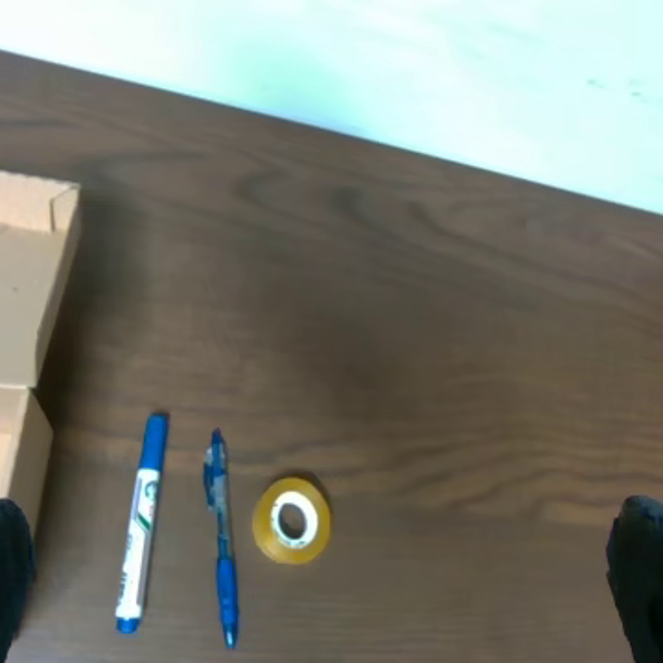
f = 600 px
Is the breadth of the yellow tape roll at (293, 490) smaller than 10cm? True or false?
True
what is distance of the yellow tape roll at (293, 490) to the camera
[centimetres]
43.0cm
